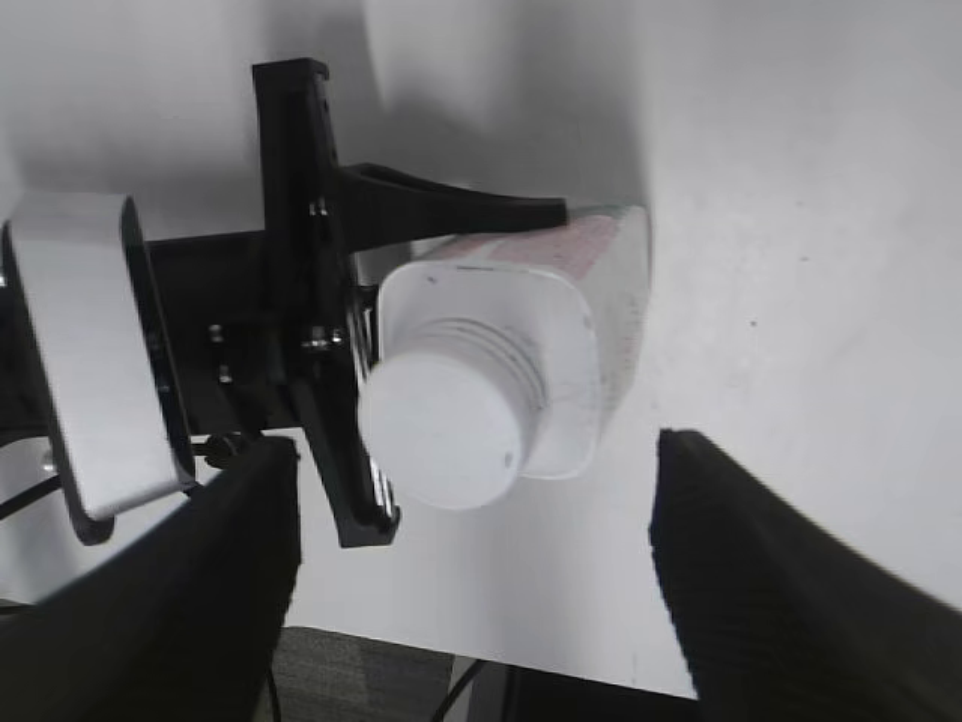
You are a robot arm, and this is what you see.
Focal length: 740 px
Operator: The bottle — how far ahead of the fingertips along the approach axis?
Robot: About 1.3 inches
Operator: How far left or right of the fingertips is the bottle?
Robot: 0.2 inches to the right
